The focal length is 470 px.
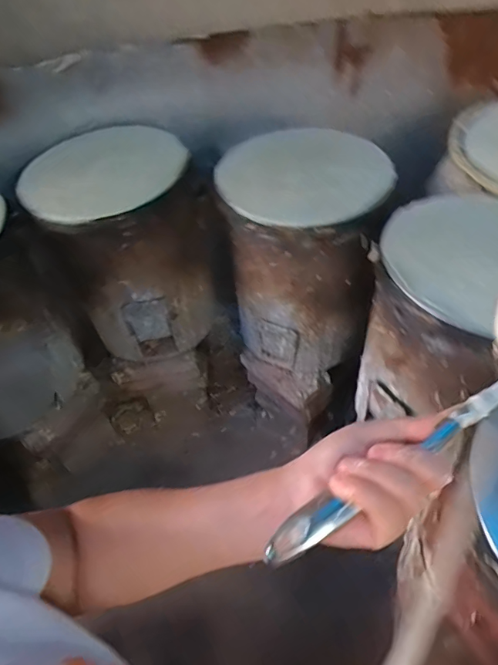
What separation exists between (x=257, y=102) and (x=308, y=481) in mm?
1248

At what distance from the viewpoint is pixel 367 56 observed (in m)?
1.290

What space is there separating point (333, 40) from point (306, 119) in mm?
214

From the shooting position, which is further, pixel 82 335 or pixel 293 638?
pixel 82 335

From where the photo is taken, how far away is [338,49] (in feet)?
4.167

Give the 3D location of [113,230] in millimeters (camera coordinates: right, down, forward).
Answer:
(-297, -224, 1033)

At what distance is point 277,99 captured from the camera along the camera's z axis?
4.357 ft

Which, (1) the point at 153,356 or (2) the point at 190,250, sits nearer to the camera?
(2) the point at 190,250

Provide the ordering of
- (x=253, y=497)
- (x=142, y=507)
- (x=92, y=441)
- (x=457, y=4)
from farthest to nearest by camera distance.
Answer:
(x=92, y=441), (x=457, y=4), (x=142, y=507), (x=253, y=497)

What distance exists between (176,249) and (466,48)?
37.48 inches

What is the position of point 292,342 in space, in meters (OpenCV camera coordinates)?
(0.112, 0.025, 1.216)

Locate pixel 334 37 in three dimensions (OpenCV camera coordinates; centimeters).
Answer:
(22.5, -77.9, 124.5)

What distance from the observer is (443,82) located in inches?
52.38

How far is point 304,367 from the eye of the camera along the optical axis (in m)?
1.289

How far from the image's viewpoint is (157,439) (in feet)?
5.823

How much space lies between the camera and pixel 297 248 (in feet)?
3.113

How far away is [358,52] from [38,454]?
1486 mm

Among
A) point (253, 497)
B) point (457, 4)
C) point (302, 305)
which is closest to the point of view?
point (253, 497)

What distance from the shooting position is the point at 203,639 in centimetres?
129.5

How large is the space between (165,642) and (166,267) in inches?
40.43

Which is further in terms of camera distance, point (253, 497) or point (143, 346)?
point (143, 346)

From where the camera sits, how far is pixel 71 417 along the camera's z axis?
1.380 meters

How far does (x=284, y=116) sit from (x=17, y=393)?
105.8 centimetres
